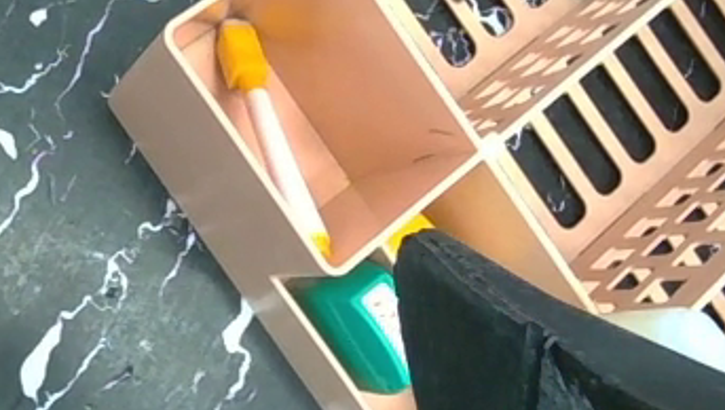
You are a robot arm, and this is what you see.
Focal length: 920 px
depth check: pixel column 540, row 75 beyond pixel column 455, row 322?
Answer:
yes
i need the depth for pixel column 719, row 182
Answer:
about 39.2 cm
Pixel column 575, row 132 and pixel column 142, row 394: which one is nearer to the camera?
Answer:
pixel column 142, row 394
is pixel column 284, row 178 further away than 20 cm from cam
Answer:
yes
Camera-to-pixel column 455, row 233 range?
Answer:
about 31.5 cm
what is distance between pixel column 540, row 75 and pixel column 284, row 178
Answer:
about 10.5 cm
